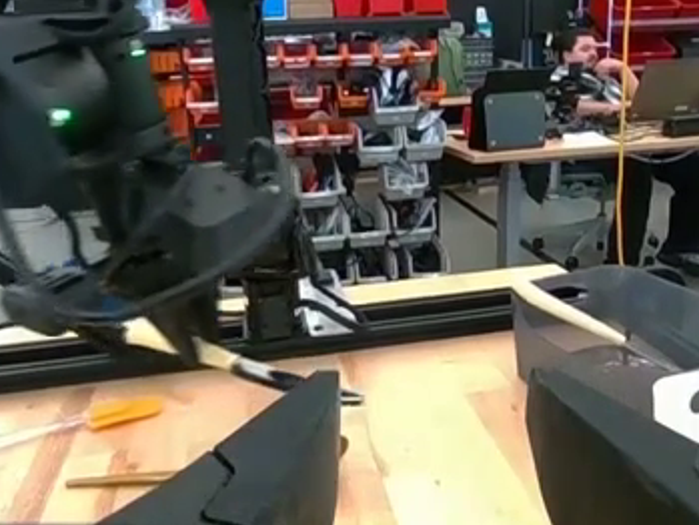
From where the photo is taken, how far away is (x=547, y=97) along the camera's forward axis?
95.14 inches

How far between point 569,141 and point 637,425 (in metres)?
2.420

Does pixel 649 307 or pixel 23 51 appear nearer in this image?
pixel 23 51

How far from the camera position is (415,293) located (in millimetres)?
761

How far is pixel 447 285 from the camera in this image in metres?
0.783

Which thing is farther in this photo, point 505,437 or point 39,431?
point 39,431

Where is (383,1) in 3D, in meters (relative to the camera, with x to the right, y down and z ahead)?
(0.114, -0.851, 2.146)

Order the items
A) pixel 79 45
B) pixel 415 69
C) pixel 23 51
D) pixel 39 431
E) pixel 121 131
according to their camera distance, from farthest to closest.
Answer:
1. pixel 415 69
2. pixel 39 431
3. pixel 121 131
4. pixel 79 45
5. pixel 23 51

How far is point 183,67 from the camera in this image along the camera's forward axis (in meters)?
2.426

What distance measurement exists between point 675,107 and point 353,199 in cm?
145.5

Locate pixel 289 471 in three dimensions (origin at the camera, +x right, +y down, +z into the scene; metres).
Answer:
(-0.006, 0.023, 0.069)

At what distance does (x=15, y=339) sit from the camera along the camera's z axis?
693 mm

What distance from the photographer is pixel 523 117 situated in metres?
2.205

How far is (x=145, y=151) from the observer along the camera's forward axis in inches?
13.83

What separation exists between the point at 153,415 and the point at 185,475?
0.525 metres

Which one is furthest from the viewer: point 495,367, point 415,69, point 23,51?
point 415,69

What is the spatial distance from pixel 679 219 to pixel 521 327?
8.960ft

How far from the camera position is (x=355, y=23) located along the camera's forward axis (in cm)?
212.5

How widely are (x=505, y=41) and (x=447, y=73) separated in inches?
94.09

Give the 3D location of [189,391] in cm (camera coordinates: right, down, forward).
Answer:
(-14.6, 11.9, 59.4)

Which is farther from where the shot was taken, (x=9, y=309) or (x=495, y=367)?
(x=495, y=367)

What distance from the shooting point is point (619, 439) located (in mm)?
76
